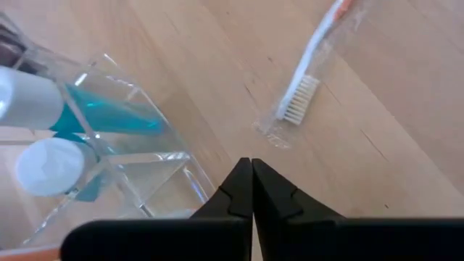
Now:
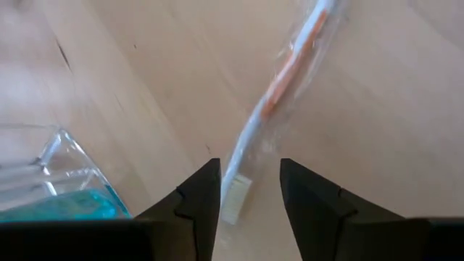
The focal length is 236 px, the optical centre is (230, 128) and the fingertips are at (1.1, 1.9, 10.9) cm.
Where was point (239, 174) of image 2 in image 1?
[306, 74]
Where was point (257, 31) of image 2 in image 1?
out of view
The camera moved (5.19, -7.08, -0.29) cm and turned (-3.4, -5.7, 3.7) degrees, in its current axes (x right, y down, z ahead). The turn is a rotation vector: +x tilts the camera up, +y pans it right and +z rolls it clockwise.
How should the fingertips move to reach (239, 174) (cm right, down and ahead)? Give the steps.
In image 1: (306, 74)
Lens distortion: small
With the camera's turn undone = (306, 74) rotated by (3.4, 5.7, -3.7) degrees = (330, 51)
Disparity in y = 51 - 174 = -123 px
Pixels from centre = 51 - 128 = -77 px
Depth = (focal length × move down - pixels from centre × move ahead) / disparity = (236 × (-7.08) - (-77) × (-0.29)) / (-123) = (-1670.88 - 22.33) / (-123) = -1693.21 / (-123) = 13.8 cm
Right of the camera = (x - centre x) × depth / focal length = (239 - 230) × 13.8 / 236 = 0.5 cm
Down from the camera = (y - centre y) × depth / focal length = (174 - 128) × 13.8 / 236 = 2.7 cm
Offset = (right, down, depth) - fingertips = (0.5, 2.7, 13.8) - (1.1, 1.9, 10.9) = (-0.6, 0.8, 2.9) cm
Between the fingers? no
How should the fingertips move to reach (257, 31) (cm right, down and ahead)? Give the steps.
In image 1: out of view, so can't triangulate
Depth ≈ 13.2 cm
Right of the camera = (x - centre x) × depth / focal length = (257 - 230) × 13.2 / 236 = 1.5 cm
Down from the camera = (y - centre y) × depth / focal length = (31 - 128) × 13.2 / 236 = -5.4 cm
Offset = (right, down, depth) - fingertips = (1.5, -5.4, 13.2) - (1.1, 1.9, 10.9) = (0.4, -7.3, 2.3) cm
Between the fingers? no
